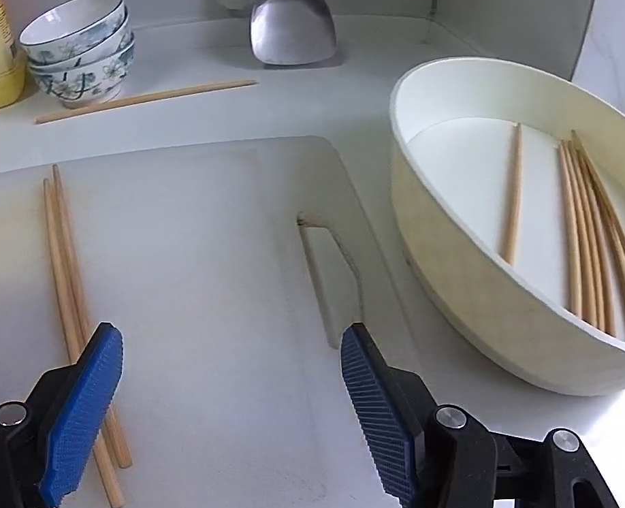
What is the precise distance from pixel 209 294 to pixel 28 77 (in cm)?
44.3

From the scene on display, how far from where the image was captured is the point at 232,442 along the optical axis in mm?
178

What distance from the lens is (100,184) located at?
0.911 ft

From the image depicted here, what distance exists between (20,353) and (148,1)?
1.425ft

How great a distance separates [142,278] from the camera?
0.23m

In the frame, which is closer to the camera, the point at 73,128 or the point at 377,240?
the point at 377,240

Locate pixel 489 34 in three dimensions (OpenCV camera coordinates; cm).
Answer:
(23.1, -26.1, 43.3)

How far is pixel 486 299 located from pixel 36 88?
1.734 ft

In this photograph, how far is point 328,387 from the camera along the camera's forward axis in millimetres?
202

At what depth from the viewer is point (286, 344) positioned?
0.21 m

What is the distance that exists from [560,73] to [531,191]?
0.526ft

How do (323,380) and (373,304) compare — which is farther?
(373,304)

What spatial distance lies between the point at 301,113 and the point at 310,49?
0.11 metres

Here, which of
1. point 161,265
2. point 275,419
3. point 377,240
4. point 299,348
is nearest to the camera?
point 275,419

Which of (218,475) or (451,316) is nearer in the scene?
(218,475)

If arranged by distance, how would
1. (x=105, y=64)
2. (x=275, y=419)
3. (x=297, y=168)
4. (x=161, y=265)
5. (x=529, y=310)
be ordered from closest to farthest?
1. (x=529, y=310)
2. (x=275, y=419)
3. (x=161, y=265)
4. (x=297, y=168)
5. (x=105, y=64)

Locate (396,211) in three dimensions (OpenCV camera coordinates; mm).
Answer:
(54, -26, 261)

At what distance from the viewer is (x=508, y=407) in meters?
0.21

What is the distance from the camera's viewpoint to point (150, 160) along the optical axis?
11.87 inches

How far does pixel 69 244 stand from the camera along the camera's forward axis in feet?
0.77

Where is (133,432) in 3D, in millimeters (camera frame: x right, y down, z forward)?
(-81, 86, 173)

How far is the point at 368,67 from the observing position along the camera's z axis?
46.8cm

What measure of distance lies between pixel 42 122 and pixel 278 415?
380 millimetres
